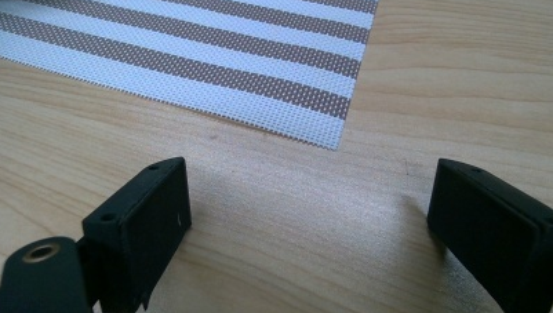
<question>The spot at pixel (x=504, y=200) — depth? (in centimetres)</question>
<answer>Looks like 6.2 centimetres.</answer>
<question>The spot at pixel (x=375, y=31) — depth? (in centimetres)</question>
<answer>Looks like 14.4 centimetres.</answer>
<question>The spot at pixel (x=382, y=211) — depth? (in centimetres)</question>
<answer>Looks like 10.2 centimetres.</answer>
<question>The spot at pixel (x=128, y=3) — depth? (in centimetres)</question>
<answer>Looks like 15.7 centimetres.</answer>
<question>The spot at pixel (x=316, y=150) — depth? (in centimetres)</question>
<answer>Looks like 11.3 centimetres.</answer>
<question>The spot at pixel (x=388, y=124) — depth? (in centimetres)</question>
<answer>Looks like 11.9 centimetres.</answer>
